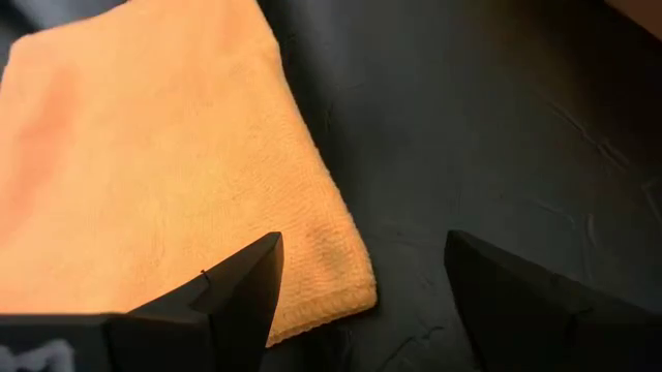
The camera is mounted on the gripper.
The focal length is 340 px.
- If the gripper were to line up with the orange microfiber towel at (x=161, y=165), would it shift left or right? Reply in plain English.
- For alignment with the orange microfiber towel, the direction of travel is left.
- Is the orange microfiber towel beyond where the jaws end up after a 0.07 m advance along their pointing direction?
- no
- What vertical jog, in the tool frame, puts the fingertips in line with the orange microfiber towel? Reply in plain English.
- The up/down offset of the orange microfiber towel from the tool axis, in the gripper frame, is 0.011 m up.
